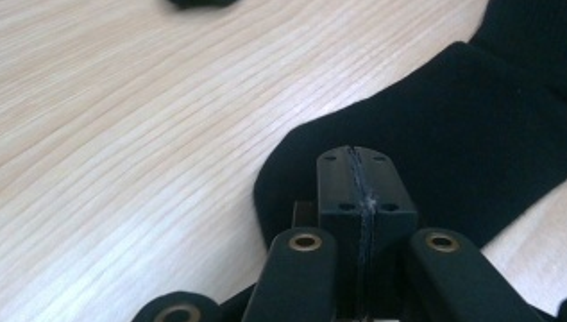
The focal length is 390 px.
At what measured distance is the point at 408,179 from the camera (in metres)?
0.153

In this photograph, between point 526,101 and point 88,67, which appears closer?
point 526,101

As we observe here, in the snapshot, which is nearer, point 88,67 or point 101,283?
point 101,283

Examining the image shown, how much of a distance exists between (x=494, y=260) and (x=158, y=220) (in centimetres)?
12.9

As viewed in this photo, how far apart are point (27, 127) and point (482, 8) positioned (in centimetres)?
23.9

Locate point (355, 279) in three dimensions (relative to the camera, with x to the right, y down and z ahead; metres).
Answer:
(0.015, 0.025, 0.080)

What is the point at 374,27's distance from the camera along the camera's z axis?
0.680 ft

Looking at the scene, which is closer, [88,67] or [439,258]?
[439,258]

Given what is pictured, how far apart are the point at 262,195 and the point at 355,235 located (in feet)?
0.239

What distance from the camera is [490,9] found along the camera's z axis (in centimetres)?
21.0

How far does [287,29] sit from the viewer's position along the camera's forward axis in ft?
0.679

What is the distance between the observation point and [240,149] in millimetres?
168

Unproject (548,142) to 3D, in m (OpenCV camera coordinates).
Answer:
(0.117, -0.008, 0.162)

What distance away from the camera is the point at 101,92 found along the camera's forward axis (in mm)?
186

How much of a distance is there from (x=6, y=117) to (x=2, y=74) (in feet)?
0.090

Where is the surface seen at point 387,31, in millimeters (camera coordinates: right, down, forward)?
(56, -70, 206)

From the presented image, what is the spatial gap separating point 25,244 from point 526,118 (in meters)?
0.212

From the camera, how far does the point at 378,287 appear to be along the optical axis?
8.1 cm

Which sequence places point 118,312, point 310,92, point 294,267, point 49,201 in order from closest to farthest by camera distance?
1. point 294,267
2. point 118,312
3. point 49,201
4. point 310,92

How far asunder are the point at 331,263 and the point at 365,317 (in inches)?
1.00

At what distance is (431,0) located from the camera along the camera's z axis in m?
0.219

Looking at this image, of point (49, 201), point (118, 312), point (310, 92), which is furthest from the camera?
point (310, 92)

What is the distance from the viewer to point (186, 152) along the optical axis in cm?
16.8
